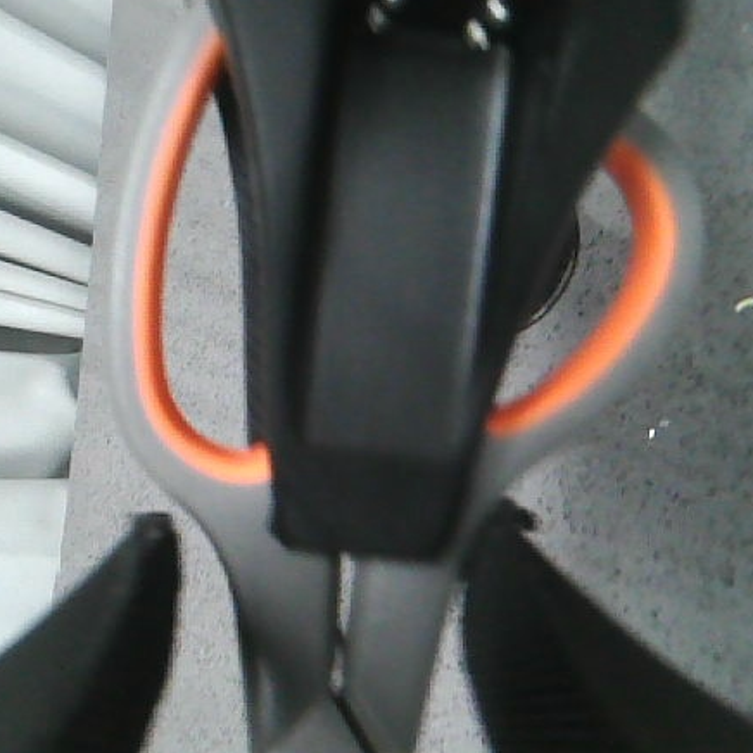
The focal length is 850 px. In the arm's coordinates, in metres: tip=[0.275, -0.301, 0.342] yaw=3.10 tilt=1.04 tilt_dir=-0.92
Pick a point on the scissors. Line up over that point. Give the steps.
Scissors: at (335, 691)
Going straight down, the gripper lands at: (321, 575)
Offset right in the picture ≈ -0.006 m
Offset up in the picture ≈ -0.014 m
Picture right, in the arm's axes = (cos(yaw), sin(yaw)) = (cos(3.10), sin(3.10)) = (-0.999, 0.042)
Picture up, in the arm's axes = (-sin(yaw), cos(yaw)) = (-0.042, -0.999)
Move = offset right × picture right + offset up × picture up = -0.006 × (-0.999, 0.042) + (-0.014) × (-0.042, -0.999) = (0.007, 0.014) m
Target = tip + move = (0.275, -0.301) + (0.007, 0.014) = (0.282, -0.287) m
Distance to move = √(0.007² + 0.014²) = 0.016 m
Already lined up (within 0.02 m)? 0.016 < 0.02, so yes
